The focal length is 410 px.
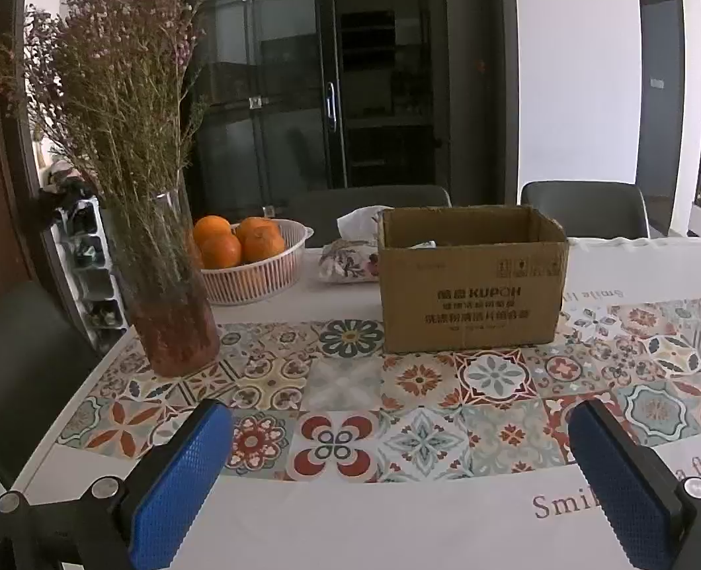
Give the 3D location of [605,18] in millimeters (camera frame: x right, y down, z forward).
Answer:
(1015, -1127, 1168)

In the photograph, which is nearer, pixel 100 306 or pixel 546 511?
pixel 546 511

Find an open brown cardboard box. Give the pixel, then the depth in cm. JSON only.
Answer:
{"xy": [472, 288], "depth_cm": 46.8}

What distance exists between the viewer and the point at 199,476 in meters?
0.092

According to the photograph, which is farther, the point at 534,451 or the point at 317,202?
the point at 317,202

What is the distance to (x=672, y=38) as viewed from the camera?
199.5 centimetres

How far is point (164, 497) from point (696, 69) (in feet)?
11.026

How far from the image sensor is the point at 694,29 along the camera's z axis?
1.643 meters

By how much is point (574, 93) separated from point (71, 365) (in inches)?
74.44

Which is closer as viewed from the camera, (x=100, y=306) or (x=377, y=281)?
(x=377, y=281)

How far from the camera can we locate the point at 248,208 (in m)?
1.856

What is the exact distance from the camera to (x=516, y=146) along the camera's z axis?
147.5 cm

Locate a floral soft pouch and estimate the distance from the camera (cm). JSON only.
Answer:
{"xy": [348, 261], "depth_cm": 70.1}

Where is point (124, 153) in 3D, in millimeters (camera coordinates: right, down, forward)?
(-259, -145, 393)

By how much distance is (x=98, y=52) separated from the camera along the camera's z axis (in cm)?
31.7

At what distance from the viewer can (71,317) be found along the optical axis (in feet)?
5.711

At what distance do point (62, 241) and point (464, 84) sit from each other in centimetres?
203.6

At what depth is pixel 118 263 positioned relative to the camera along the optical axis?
45.5 centimetres

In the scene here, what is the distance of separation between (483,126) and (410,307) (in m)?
1.485
